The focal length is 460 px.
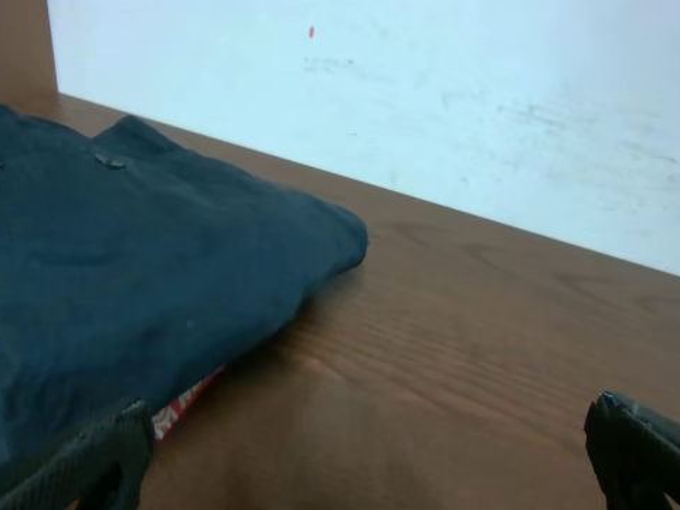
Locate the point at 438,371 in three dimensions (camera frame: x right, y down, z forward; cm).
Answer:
(7.6, 9.0, 35.0)

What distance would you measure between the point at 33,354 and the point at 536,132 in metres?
0.532

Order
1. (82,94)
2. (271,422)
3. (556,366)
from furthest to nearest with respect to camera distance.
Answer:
(82,94)
(556,366)
(271,422)

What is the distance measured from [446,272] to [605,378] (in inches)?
6.84

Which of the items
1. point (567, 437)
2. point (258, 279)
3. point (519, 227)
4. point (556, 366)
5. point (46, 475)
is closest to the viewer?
point (46, 475)

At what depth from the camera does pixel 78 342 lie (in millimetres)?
186

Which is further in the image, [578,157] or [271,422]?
[578,157]

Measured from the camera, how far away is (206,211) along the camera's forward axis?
26.5 centimetres

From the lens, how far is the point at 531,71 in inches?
19.89

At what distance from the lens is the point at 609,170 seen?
0.532 metres

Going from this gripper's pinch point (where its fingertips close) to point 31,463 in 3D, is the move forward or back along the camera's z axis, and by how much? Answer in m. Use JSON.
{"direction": "back", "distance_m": 0.027}

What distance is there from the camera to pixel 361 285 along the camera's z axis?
16.77 inches

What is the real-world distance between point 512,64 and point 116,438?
0.543 m

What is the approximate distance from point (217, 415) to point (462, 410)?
16.6 centimetres

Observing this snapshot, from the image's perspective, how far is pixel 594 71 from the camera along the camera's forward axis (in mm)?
488

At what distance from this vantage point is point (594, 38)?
0.474 m

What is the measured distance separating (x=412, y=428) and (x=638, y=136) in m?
0.440

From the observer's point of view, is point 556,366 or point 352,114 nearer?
point 556,366

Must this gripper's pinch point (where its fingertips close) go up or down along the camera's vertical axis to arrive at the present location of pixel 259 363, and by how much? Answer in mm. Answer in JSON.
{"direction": "down", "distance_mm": 42}

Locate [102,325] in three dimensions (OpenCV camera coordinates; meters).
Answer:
(-0.097, 0.029, 0.195)

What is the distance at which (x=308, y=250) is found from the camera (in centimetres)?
29.9

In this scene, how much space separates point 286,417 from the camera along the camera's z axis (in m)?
0.292

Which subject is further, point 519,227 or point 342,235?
point 519,227

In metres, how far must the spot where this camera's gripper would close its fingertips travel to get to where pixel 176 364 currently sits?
0.146

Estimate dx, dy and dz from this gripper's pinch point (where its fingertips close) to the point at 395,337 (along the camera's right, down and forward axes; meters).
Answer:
(0.041, 0.034, 0.279)

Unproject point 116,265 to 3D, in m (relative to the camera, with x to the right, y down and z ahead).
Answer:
(-0.104, 0.005, 0.222)

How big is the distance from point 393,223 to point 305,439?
310 mm
